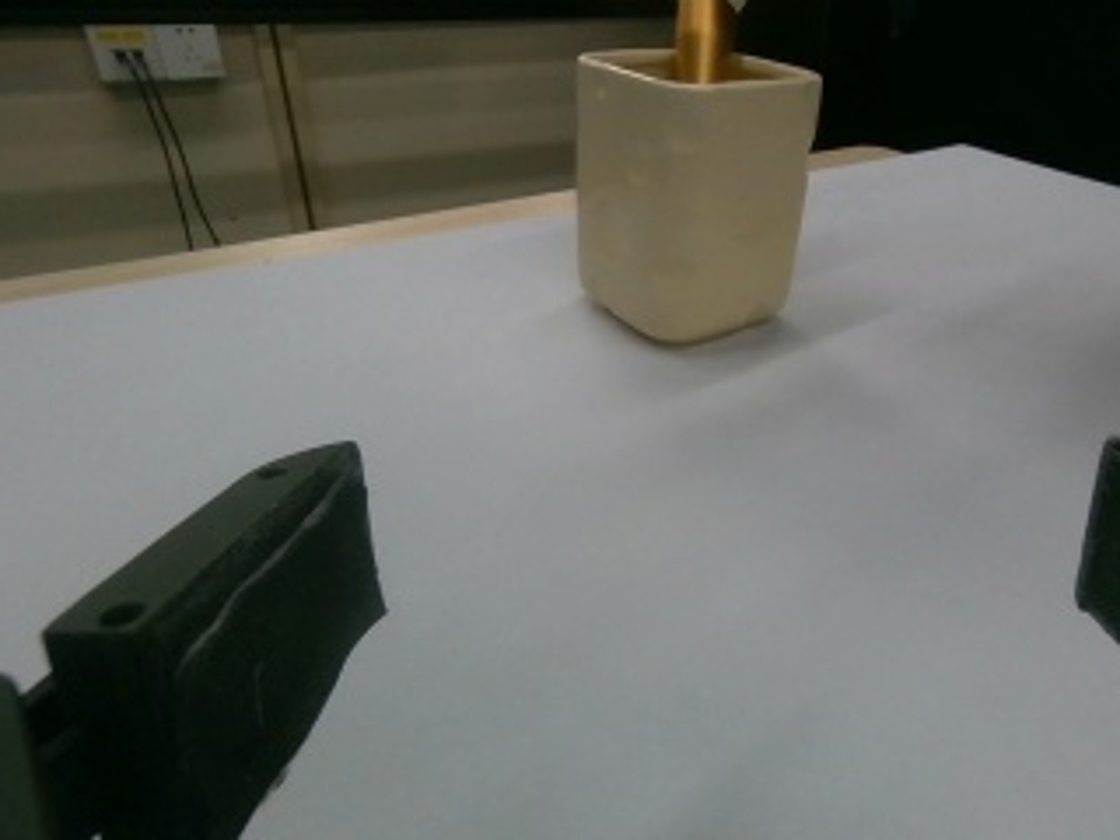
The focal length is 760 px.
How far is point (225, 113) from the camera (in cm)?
125.2
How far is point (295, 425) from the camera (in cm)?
26.9
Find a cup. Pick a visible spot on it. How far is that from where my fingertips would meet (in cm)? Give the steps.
Where the fingertips would meet: pixel (720, 464), depth ~ 11.2 cm
Cup: pixel (694, 148), depth ~ 27.8 cm
Ahead = object depth - fingertip depth = 27.8 - 11.2 = 16.6 cm
Right of the fingertips ~ 0.6 cm
Down from the fingertips ~ -10.6 cm
Total distance = sqrt(ahead**2 + right**2 + down**2) = sqrt(16.6**2 + 0.6**2 + (-10.6)**2) = 19.7 cm
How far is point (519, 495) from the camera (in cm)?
24.3
